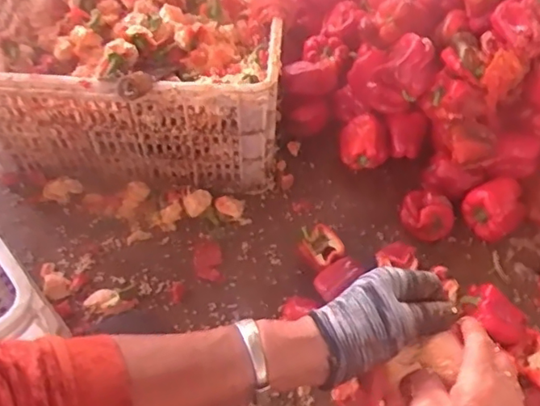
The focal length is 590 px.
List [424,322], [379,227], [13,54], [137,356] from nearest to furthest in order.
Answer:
[137,356]
[424,322]
[13,54]
[379,227]

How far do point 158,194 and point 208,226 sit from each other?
108 millimetres

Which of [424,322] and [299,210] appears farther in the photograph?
[299,210]

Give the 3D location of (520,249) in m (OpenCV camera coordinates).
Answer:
(0.447, 0.083, 1.048)

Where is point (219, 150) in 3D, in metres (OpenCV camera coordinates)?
(-0.087, -0.091, 1.015)

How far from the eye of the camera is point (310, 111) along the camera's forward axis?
1.150m

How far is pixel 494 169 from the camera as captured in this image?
1.068 metres

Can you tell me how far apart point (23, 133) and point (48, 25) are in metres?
0.198

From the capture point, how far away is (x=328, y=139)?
115.8 centimetres

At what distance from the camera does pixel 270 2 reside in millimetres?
995

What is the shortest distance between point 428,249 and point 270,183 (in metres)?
0.310

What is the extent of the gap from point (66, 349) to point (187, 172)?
0.688 metres

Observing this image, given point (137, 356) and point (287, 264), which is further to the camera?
point (287, 264)

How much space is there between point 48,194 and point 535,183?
870mm

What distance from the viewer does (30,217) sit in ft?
3.413

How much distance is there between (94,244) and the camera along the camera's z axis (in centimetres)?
103.0

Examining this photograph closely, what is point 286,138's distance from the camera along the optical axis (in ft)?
3.879

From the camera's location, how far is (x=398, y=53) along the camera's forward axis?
3.488ft

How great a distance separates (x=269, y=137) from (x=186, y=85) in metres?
0.198

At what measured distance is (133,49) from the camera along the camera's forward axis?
940 mm

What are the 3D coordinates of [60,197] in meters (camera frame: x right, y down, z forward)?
(-0.366, -0.010, 1.050)

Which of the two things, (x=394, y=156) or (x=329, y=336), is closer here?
(x=329, y=336)

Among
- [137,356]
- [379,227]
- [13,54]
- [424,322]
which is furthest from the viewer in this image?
[379,227]
